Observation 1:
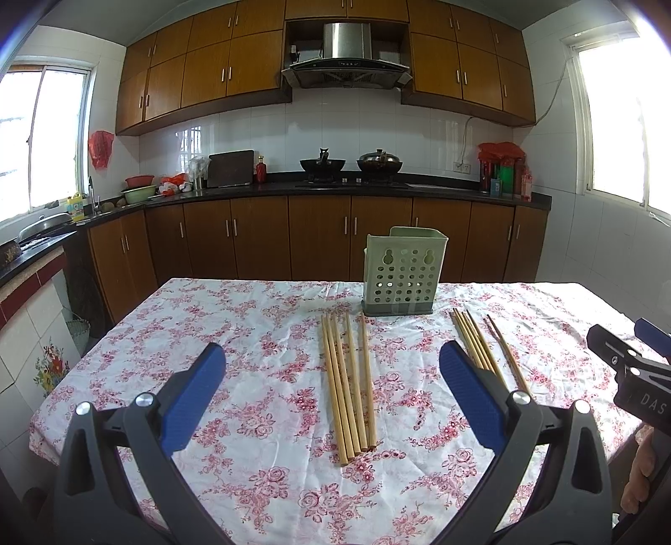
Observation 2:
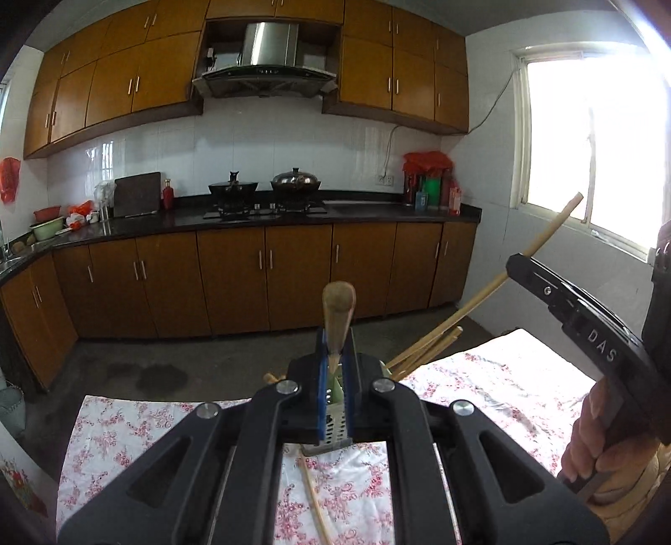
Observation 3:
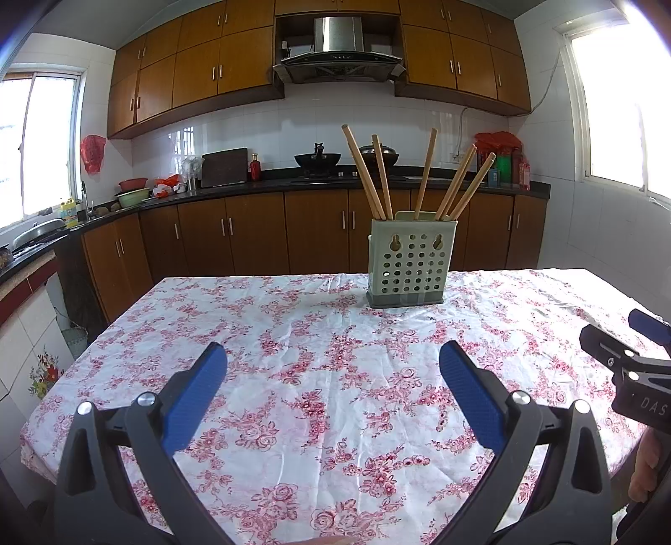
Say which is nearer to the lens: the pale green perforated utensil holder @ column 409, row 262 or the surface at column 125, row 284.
pale green perforated utensil holder @ column 409, row 262
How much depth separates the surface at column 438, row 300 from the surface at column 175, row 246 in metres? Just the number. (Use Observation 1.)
1.12
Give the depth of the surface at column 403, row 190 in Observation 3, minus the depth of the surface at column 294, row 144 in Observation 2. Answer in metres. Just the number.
-0.26
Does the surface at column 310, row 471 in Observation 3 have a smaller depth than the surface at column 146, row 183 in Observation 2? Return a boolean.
True
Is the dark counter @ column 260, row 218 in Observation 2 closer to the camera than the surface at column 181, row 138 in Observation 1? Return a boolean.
True
